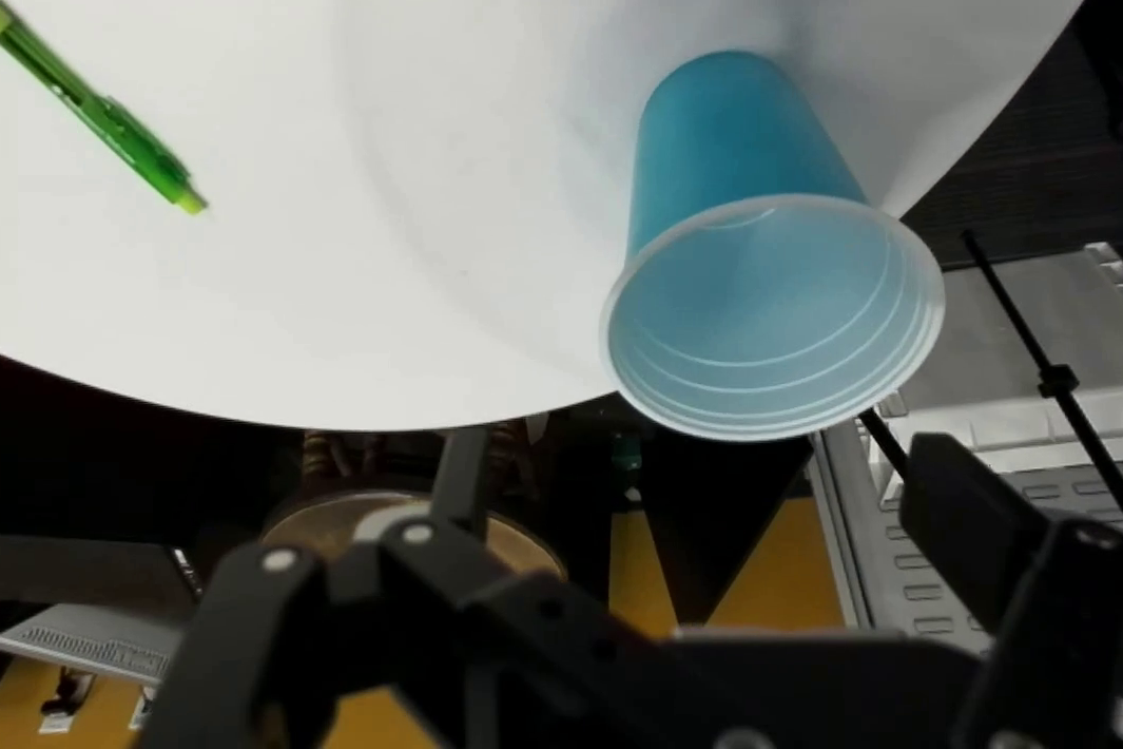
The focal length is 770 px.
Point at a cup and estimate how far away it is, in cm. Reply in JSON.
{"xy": [760, 242], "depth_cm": 27.8}
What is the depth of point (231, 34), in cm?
27.4
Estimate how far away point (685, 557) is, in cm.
117.7
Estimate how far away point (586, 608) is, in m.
0.091
